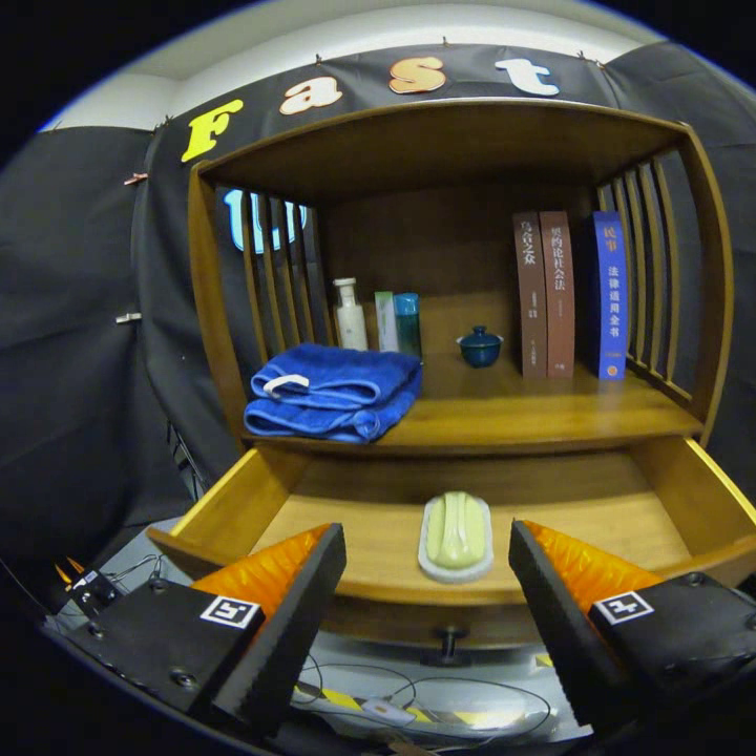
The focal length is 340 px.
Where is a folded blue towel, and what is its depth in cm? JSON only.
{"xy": [334, 391], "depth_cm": 36.5}
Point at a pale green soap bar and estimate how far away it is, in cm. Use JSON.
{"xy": [456, 529], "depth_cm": 31.1}
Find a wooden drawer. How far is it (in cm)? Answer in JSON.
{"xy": [225, 509], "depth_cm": 29.1}
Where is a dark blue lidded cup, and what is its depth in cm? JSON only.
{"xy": [480, 347], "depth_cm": 51.4}
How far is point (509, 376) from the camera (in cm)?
49.5
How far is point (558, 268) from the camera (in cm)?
41.2
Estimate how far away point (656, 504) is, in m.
0.321
